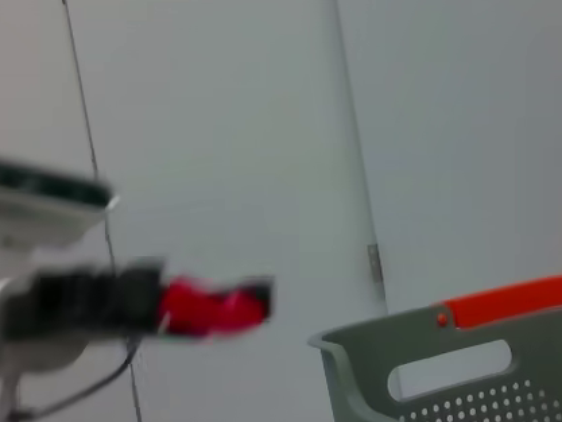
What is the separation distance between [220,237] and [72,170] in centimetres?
17.7

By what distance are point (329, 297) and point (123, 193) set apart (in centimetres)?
26.4

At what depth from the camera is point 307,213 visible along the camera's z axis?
951mm

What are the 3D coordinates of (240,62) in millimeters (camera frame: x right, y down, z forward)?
(-46, -171, 942)

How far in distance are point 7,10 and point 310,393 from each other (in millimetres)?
536

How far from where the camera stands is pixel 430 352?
60.5 cm

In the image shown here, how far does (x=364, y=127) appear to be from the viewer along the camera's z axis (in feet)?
3.086

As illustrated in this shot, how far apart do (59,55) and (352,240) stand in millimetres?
386

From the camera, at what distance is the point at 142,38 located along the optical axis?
91.8 centimetres

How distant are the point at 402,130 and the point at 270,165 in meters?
0.162

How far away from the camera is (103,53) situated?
35.72 inches

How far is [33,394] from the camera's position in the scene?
87.1 cm

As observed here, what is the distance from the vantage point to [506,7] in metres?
0.717

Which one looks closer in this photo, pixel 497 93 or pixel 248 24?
pixel 497 93

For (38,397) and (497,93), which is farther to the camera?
(38,397)

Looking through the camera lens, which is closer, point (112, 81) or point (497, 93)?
point (497, 93)

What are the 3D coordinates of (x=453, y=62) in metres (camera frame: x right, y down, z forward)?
(0.167, -0.144, 0.788)

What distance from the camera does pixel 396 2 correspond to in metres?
0.859

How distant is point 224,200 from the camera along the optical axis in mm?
930

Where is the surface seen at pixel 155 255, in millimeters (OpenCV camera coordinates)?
(-139, 49, 910)

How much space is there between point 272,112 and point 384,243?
19.9 centimetres
